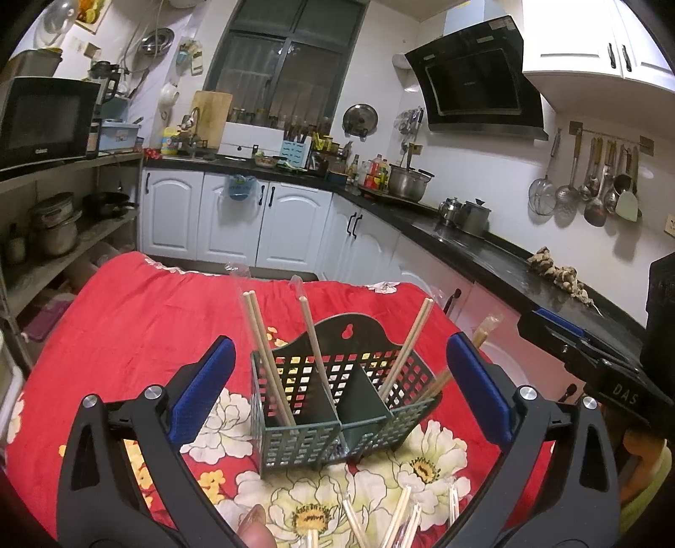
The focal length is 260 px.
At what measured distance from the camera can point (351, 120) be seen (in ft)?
6.257

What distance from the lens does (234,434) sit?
8.88 inches

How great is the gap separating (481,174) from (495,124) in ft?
0.980

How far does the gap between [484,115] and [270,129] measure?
1.543 m

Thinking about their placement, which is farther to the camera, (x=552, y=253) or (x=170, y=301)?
(x=552, y=253)

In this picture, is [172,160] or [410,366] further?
[172,160]

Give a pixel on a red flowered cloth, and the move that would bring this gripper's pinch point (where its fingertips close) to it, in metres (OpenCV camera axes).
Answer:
(139, 321), offset (-0.313, 0.049, 0.189)

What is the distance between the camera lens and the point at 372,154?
2.077m

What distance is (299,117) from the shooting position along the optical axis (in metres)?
1.894

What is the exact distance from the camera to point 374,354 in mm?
264

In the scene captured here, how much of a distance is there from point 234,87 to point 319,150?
955mm

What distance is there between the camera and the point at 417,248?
81.4 centimetres

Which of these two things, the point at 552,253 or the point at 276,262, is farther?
the point at 276,262

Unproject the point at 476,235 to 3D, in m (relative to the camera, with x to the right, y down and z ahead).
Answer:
(0.660, -0.156, 1.102)

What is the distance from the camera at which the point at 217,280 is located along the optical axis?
1.658 ft

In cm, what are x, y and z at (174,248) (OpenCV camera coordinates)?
(-105.9, -12.6, 145.5)

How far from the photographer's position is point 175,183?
1.282 m

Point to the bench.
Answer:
(106, 337)

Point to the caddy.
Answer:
(338, 392)

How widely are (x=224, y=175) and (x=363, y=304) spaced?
1250 millimetres
